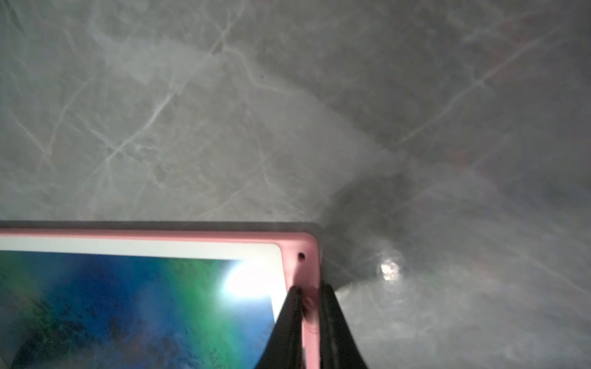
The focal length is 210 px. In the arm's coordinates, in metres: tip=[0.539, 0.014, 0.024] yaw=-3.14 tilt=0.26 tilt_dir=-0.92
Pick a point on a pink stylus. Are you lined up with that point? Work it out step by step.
Pink stylus: pixel (311, 322)
Going straight down, the gripper lands at: (299, 300)
Error right in the image ≈ 0.006 m
Error up in the image ≈ -0.013 m
Image right, in the arm's axes = (cos(yaw), sin(yaw)) = (cos(-3.14), sin(-3.14)) = (-1.000, -0.002)
Image up, in the arm's axes = (-sin(yaw), cos(yaw)) = (0.002, -1.000)
Move = error right × image right + error up × image up = 0.006 × (-1.000, -0.002) + (-0.013) × (0.002, -1.000) = (-0.006, 0.013) m
Goal = tip + move = (0.539, 0.014) + (-0.006, 0.013) = (0.533, 0.027) m
Length of the move = √((-0.006)² + 0.013²) = 0.014 m
Lined up (within 0.02 m)? 0.014 < 0.02, so yes
